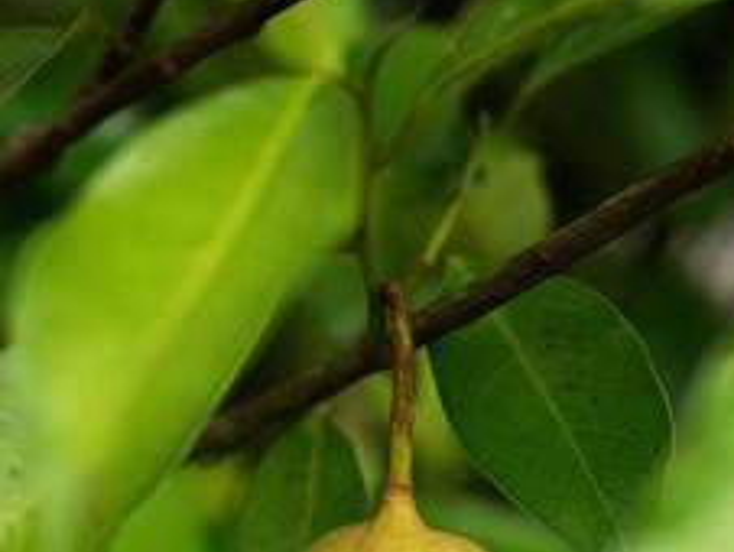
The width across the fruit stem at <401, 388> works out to 0.3 centimeters.
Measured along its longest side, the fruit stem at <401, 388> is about 3.6 centimeters.
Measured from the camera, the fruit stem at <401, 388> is 69.0 centimeters away.
